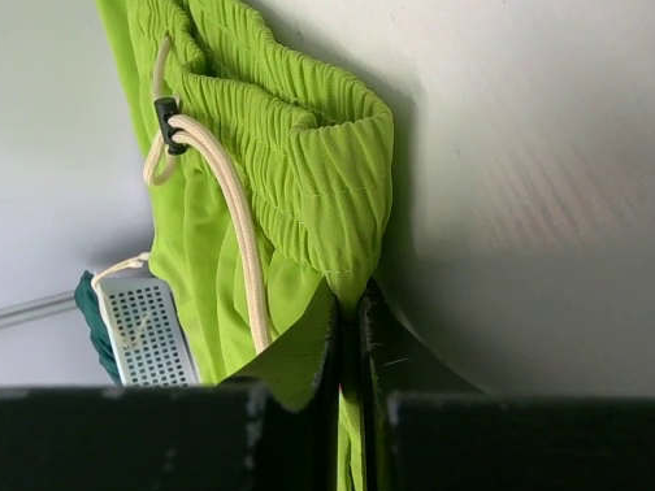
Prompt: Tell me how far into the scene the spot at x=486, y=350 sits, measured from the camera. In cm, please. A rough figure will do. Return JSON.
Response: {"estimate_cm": 12}

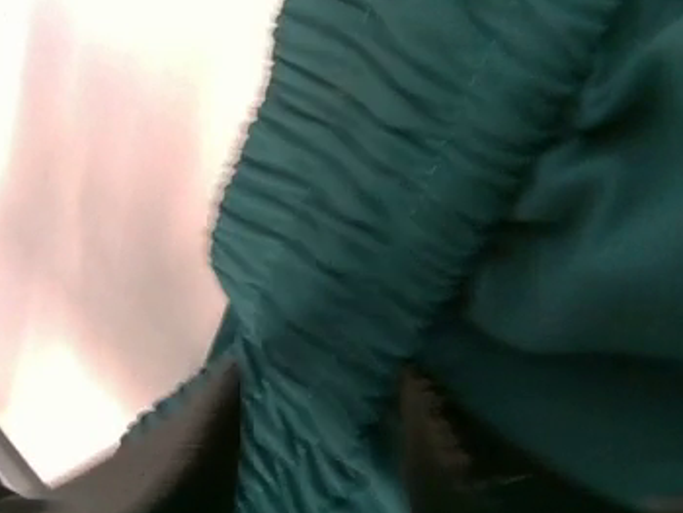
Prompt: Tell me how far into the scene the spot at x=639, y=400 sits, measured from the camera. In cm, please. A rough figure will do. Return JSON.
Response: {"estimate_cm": 14}

